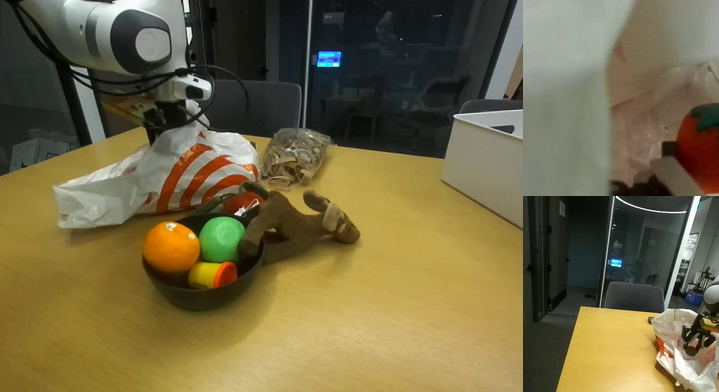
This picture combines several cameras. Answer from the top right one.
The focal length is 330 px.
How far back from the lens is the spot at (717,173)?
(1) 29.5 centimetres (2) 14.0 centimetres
(2) 14.0 centimetres
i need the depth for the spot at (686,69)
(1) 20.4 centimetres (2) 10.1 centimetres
(1) 20.4 centimetres
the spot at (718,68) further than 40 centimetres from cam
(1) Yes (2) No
(2) No
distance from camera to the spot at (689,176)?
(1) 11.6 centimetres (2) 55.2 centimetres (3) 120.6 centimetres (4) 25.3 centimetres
(1) 11.6 centimetres
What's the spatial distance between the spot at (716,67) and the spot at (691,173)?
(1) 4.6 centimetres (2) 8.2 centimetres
(2) 8.2 centimetres
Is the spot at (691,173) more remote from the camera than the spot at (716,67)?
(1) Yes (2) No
(2) No
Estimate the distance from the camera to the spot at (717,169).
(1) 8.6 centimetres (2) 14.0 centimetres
(2) 14.0 centimetres
